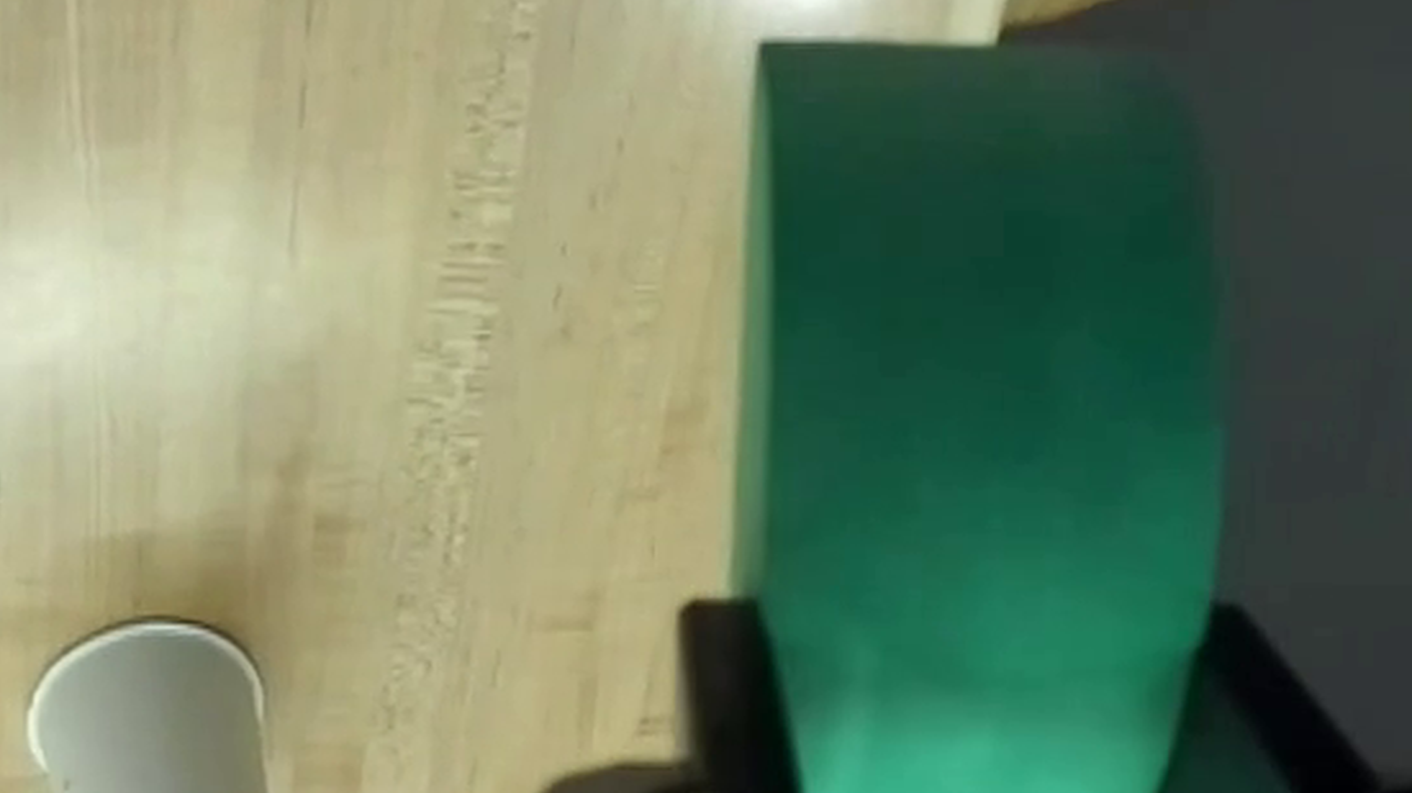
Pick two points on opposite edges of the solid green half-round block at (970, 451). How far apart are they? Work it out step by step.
Actual size ≈ 4.2 cm
Edge pixels: (741, 446), (1221, 457)
Size in pixels = √((1221 − 741)² + (457 − 446)²) = 480 px
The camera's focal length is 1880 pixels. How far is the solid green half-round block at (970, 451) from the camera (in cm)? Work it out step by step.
Depth = focal length × actual size / size in pixels = 1880 × 4.2 / 480 = 16.4 cm
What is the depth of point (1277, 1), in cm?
203.7
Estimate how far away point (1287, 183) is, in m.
2.195
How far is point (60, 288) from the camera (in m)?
0.558
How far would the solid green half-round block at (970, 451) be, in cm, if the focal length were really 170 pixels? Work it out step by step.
Depth = focal length × actual size / size in pixels = 170 × 4.2 / 480 = 1.5 cm
